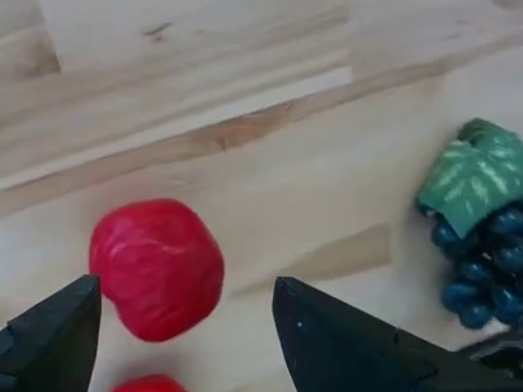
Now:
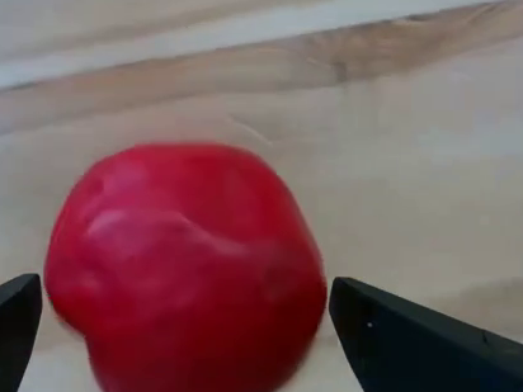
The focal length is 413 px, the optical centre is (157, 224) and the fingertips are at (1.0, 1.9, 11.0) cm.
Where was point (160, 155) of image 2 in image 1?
[138, 211]
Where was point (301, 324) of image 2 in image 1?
[214, 281]
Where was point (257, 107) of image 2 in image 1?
[179, 169]
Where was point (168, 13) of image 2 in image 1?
[125, 127]
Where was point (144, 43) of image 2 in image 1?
[114, 144]
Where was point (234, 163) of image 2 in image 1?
[172, 209]
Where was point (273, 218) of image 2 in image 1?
[193, 232]
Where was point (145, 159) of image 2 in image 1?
[131, 214]
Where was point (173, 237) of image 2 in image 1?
[151, 249]
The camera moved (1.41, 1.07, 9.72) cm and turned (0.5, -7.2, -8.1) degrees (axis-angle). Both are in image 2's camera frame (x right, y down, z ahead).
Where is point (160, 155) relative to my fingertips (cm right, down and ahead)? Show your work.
Same point in image 1: (138, 211)
Lens distortion: small
Corrected for the turn = (138, 211) rotated by (-0.5, 7.2, 8.1) degrees = (192, 216)
Disparity in y = 216 - 155 = 61 px
Pixels from centre = 216 - 224 = -8 px
Depth = (focal length * move down - pixels from centre * move ahead) / disparity = (413 * 1.07 - (-8) * 9.72) / 61 = (441.91 - (-77.76)) / 61 = 519.67 / 61 = 8.5 cm
Right of the camera = (x - centre x) * depth / focal length = (160 - 157) * 8.5 / 413 = 0.1 cm
Down from the camera = (y - centre y) * depth / focal length = (155 - 224) * 8.5 / 413 = -1.4 cm
From the fingertips = (right, down, depth) - fingertips = (0.1, -1.4, 8.5) - (1.0, 1.9, 11.0) = (-0.9, -3.3, -2.5) cm
If I closed now, would that point be between the fingertips? no
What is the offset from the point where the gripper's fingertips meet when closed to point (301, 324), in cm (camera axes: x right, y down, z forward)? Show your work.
Same point in image 1: (214, 281)
Lens distortion: small
Corrected for the turn = (214, 281) rotated by (-0.5, 7.2, 8.1) degrees = (259, 298)
Disparity in x = 259 - 301 = -42 px
Pixels from centre = 259 - 157 = 102 px
Depth = (focal length * move right - pixels from centre * move ahead) / disparity = (413 * 1.41 - 102 * 9.72) / (-42) = (582.33 - 991.44) / (-42) = -409.11 / (-42) = 9.7 cm
Right of the camera = (x - centre x) * depth / focal length = (301 - 157) * 9.7 / 413 = 3.4 cm
Down from the camera = (y - centre y) * depth / focal length = (324 - 224) * 9.7 / 413 = 2.3 cm
From the fingertips = (right, down, depth) - fingertips = (3.4, 2.3, 9.7) - (1.0, 1.9, 11.0) = (2.4, 0.4, -1.3) cm
If I closed now, would that point be between the fingertips? maybe
